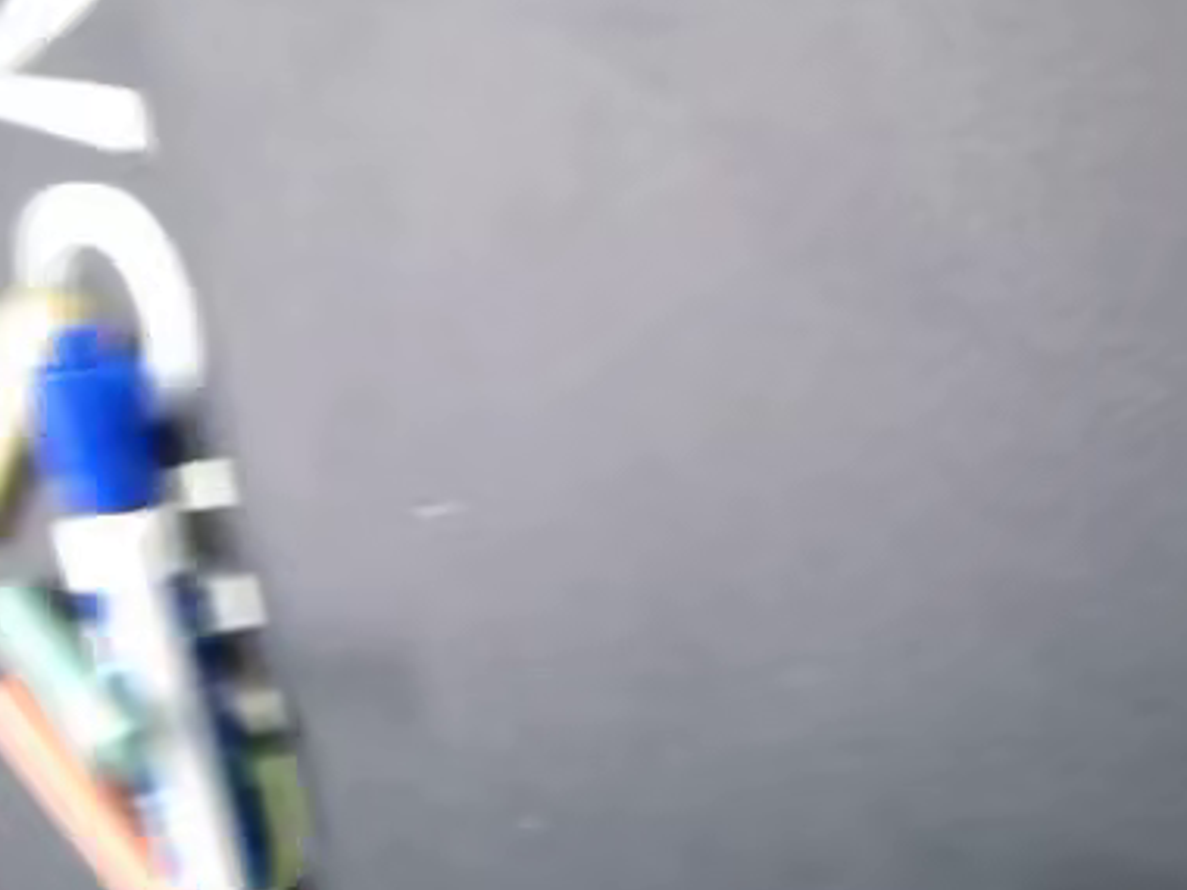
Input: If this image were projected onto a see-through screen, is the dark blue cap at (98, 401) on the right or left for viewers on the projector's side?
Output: left
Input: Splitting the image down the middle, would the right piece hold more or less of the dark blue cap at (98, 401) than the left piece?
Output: less
